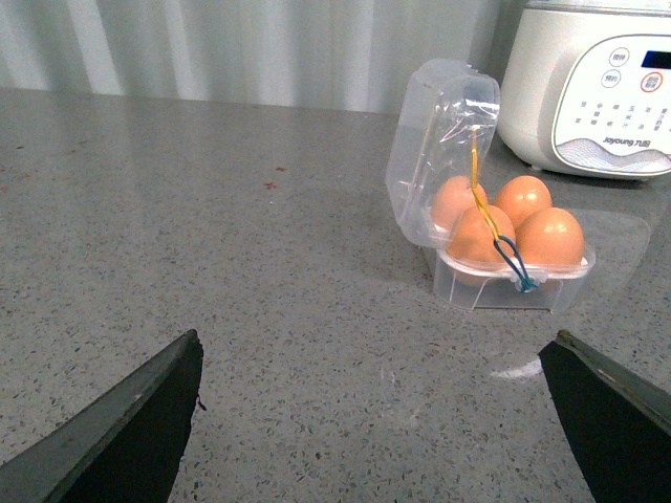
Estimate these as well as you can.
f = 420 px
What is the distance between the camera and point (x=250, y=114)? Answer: 66.8 centimeters
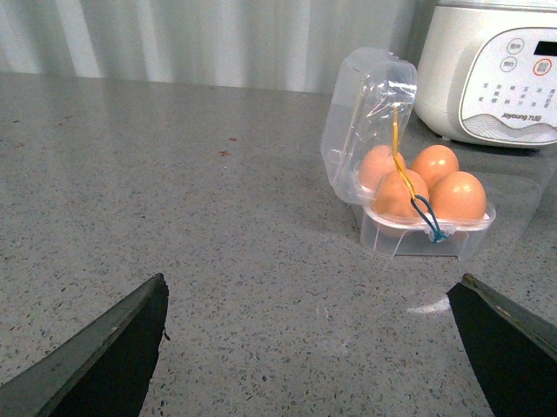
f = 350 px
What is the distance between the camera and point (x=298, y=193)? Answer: 34.8 centimeters
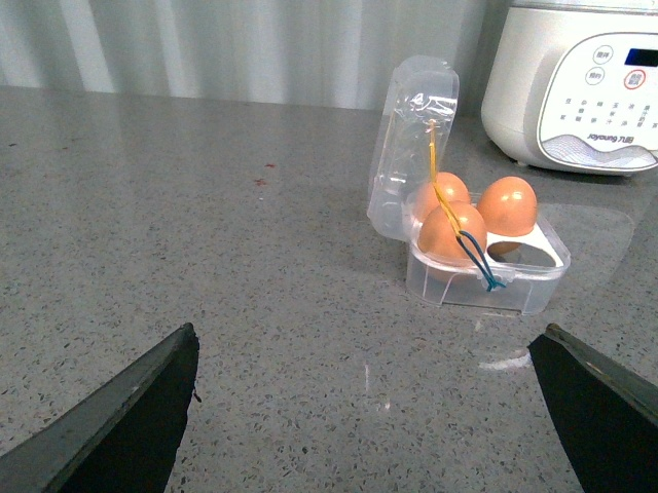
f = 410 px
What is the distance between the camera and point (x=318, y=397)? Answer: 20.2 centimeters
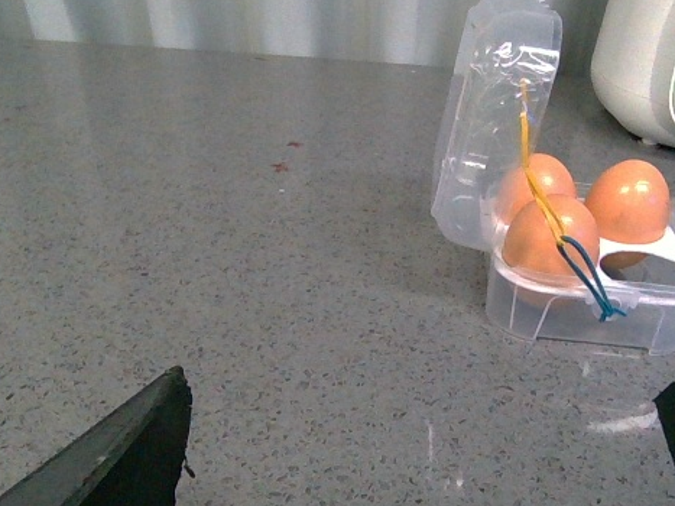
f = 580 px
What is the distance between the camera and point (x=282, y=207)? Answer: 37.4 centimeters
